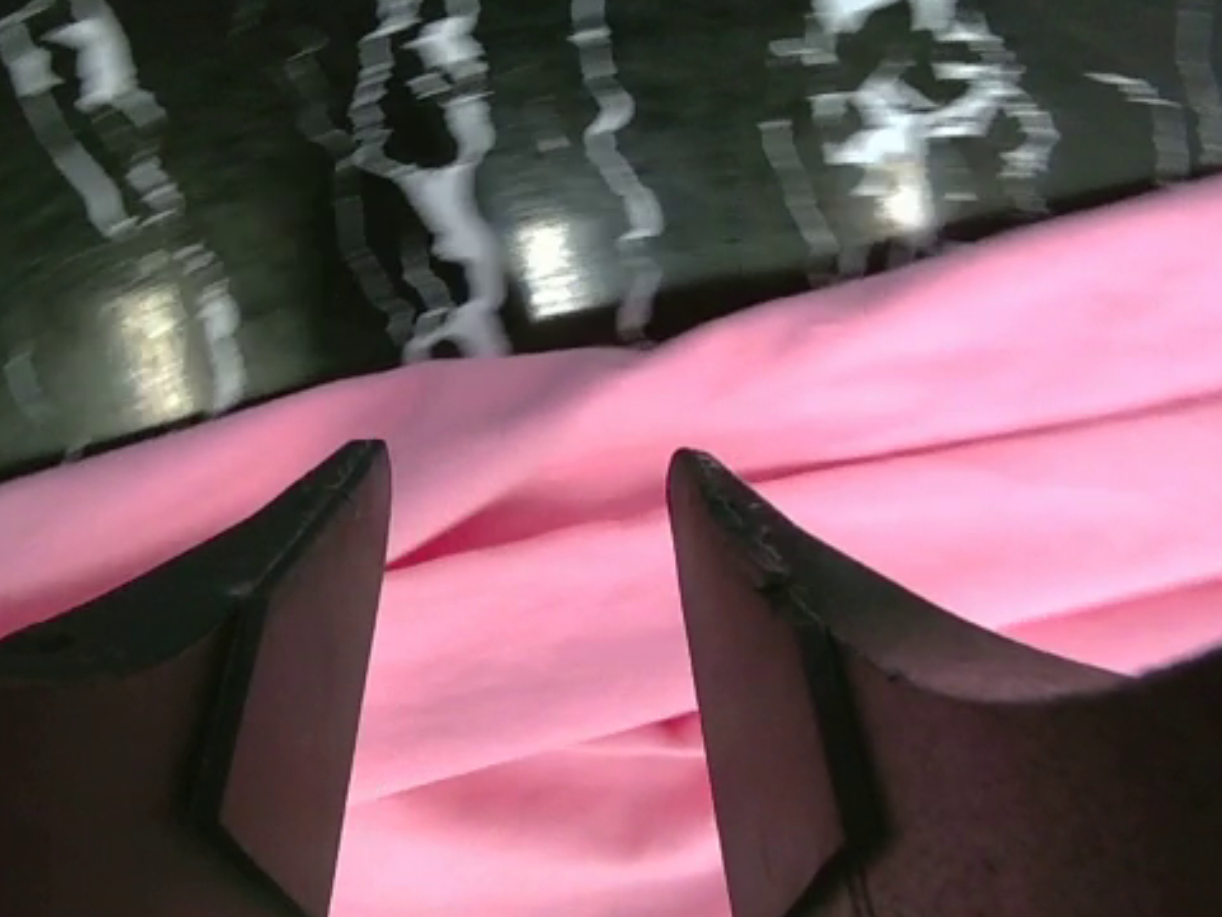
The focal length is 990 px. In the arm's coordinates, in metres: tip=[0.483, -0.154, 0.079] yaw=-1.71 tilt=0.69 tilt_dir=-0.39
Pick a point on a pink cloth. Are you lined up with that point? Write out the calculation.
Pink cloth: at (1073, 425)
Where the gripper would land if lowered straight down: (481, 392)
Gap right in the image ≈ 0.139 m
Gap up in the image ≈ -0.013 m
Image right, in the arm's axes = (cos(yaw), sin(yaw)) = (cos(-1.71), sin(-1.71)) = (-0.139, -0.990)
Image up, in the arm's axes = (-sin(yaw), cos(yaw)) = (0.990, -0.139)
Move = gap right * image right + gap up * image up = 0.139 * (-0.139, -0.990) + (-0.013) * (0.990, -0.139) = (-0.032, -0.136) m
Target = tip + move = (0.483, -0.154) + (-0.032, -0.136) = (0.451, -0.290) m
Distance to move = sqrt((-0.032)^2 + (-0.136)^2) = 0.140 m
Lined up (within 0.02 m)? 0.140 >= 0.02, so no
